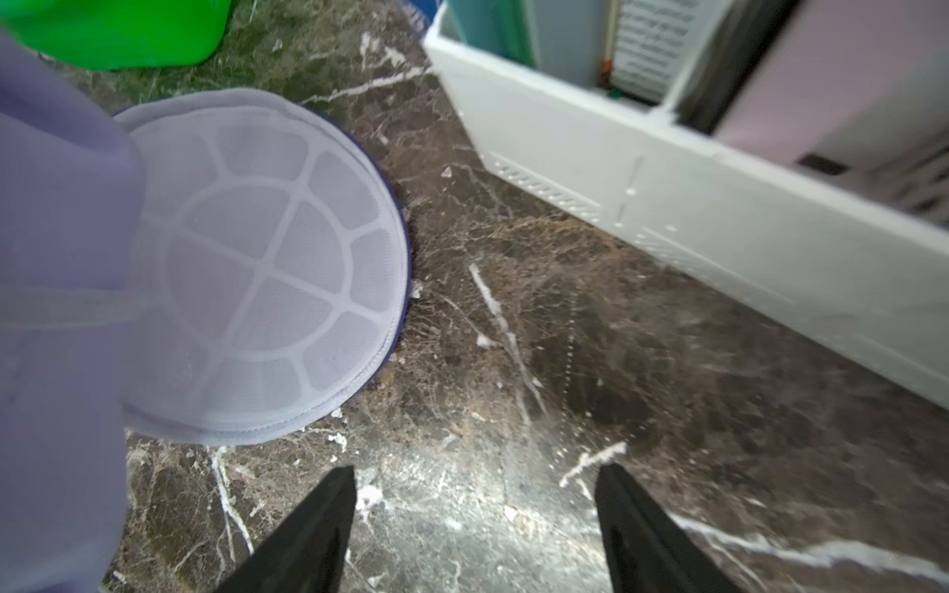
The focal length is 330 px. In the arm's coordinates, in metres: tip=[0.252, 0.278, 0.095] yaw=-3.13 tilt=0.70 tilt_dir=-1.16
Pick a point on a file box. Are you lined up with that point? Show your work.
File box: at (667, 215)
Spot straight below the gripper: (524, 429)
Error right in the image ≈ 0.064 m
Error up in the image ≈ 0.083 m
Image right, in the arm's axes = (cos(yaw), sin(yaw)) = (cos(-3.13), sin(-3.13)) = (-1.000, -0.012)
Image up, in the arm's axes = (-sin(yaw), cos(yaw)) = (0.012, -1.000)
Move = error right × image right + error up × image up = 0.064 × (-1.000, -0.012) + 0.083 × (0.012, -1.000) = (-0.063, -0.084) m
New position = tip + move = (0.252, 0.278) + (-0.063, -0.084) = (0.189, 0.194) m
Length of the move = √((-0.063)² + (-0.084)²) = 0.105 m
Lined up (within 0.02 m)? 0.105 ≥ 0.02, so no
